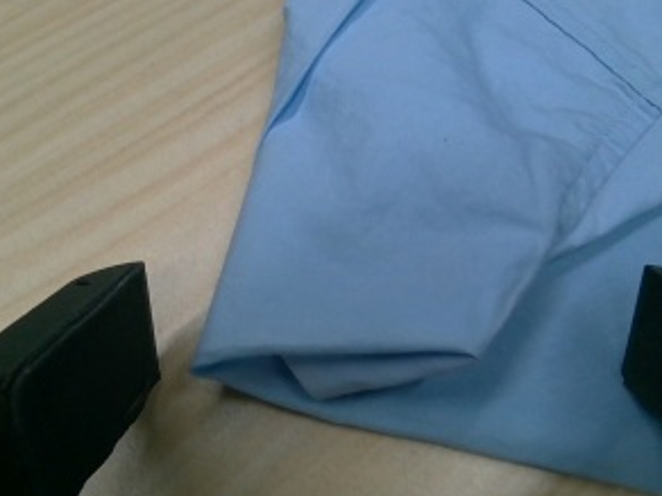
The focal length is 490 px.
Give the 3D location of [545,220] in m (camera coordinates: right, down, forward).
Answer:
(0.045, -0.006, 0.101)

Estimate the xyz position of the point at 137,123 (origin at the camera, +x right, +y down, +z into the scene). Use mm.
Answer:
(-49, -32, 127)

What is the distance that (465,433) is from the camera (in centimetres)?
8.8

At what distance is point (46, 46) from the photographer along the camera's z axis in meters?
0.14

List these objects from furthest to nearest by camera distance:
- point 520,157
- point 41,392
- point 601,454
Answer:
point 520,157 > point 601,454 > point 41,392

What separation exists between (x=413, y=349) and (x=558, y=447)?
32mm

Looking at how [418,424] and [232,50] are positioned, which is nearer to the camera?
[418,424]

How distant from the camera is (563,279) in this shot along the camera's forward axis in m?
0.10

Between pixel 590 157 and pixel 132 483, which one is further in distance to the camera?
pixel 590 157

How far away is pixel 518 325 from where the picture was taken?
3.83 inches

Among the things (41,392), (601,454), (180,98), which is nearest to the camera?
(41,392)

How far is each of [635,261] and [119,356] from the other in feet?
0.33

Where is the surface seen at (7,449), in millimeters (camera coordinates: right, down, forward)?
(-37, 23, 56)

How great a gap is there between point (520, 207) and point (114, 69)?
0.365ft

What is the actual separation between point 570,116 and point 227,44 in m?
0.09

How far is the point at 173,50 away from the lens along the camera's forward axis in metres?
0.14

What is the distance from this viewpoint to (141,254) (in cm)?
11.3

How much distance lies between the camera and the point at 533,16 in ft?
0.46

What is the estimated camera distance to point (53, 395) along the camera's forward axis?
0.06 metres

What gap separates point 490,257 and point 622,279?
0.03 m

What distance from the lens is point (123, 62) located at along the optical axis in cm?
13.6

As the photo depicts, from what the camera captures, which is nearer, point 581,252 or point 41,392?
point 41,392
